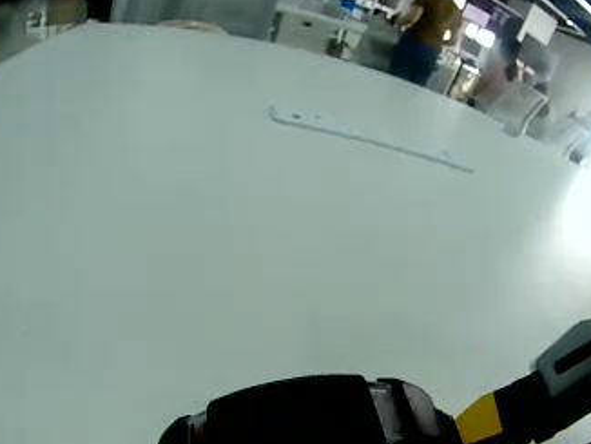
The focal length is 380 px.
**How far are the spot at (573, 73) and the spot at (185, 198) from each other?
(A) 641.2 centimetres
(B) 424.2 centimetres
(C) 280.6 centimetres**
A

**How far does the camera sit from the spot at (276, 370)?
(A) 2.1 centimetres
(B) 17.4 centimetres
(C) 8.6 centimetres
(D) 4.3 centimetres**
B

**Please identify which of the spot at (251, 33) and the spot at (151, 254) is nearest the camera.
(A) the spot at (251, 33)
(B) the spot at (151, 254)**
B

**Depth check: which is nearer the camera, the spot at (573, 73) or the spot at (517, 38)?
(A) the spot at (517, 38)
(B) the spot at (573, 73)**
A

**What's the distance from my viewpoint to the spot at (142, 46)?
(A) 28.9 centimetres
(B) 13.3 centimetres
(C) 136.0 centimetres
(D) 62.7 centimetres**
D

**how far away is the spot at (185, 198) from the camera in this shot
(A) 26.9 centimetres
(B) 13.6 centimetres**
A

